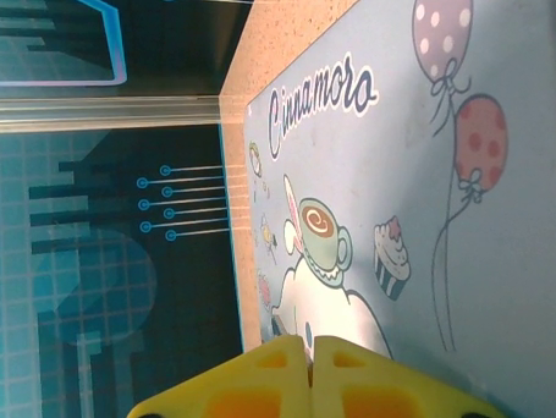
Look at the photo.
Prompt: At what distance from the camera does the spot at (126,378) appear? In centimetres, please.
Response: 76.8

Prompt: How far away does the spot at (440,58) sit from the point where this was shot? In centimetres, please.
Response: 6.9

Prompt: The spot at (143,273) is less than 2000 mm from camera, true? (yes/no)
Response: Yes.

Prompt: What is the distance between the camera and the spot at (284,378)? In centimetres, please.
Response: 7.5

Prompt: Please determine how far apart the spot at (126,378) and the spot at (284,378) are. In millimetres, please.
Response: 769

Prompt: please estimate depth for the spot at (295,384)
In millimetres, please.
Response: 72

